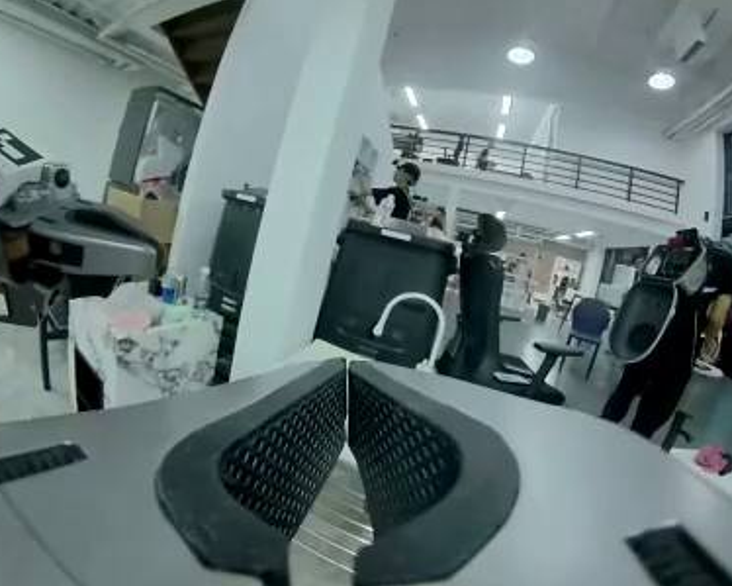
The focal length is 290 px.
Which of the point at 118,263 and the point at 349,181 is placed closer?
the point at 118,263

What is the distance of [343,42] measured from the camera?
81.1 cm

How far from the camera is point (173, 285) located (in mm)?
1114

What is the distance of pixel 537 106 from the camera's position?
496.9 centimetres

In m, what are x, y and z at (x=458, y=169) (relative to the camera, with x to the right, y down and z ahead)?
(2.073, -2.594, 5.879)

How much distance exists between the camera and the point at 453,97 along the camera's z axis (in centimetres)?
511.0

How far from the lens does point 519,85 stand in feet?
14.681

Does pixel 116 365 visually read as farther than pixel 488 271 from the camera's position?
No

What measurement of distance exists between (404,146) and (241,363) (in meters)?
6.166

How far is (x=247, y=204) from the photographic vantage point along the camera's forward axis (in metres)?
1.381

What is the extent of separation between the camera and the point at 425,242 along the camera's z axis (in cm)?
122.9

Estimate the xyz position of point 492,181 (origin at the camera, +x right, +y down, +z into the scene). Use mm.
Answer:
(2787, -2297, 5820)

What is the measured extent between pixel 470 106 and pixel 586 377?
537.0cm

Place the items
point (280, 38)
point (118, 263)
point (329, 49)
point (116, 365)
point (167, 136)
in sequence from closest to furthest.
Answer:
point (118, 263), point (116, 365), point (329, 49), point (280, 38), point (167, 136)

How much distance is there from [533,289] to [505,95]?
13.171ft

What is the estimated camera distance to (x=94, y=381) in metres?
0.822

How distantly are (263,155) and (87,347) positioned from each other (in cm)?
145.2

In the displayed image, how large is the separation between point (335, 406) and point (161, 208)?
1.810 m

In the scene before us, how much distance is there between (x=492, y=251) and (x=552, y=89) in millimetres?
5833

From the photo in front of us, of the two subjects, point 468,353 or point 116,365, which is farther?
point 468,353

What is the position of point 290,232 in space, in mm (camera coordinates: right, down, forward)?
(-261, -203, 983)

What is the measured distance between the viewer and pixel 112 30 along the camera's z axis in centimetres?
146.0

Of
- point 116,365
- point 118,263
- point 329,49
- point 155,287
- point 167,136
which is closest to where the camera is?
point 118,263
